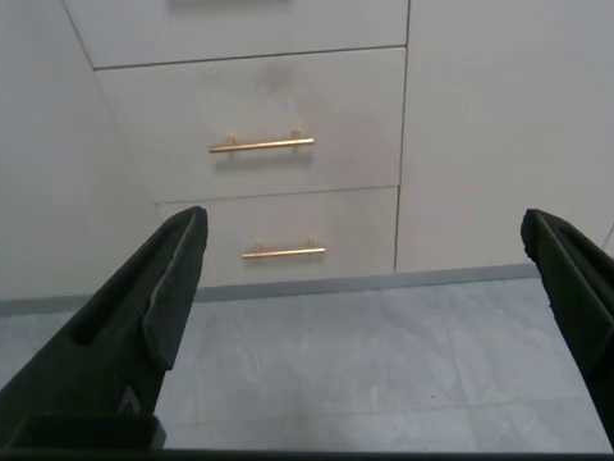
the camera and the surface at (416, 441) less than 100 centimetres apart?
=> yes
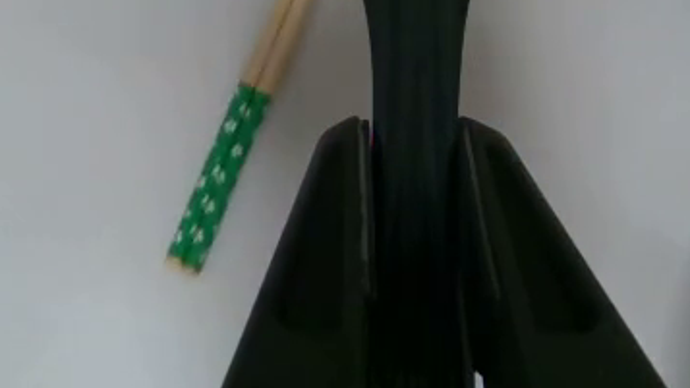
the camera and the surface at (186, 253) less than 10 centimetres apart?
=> no
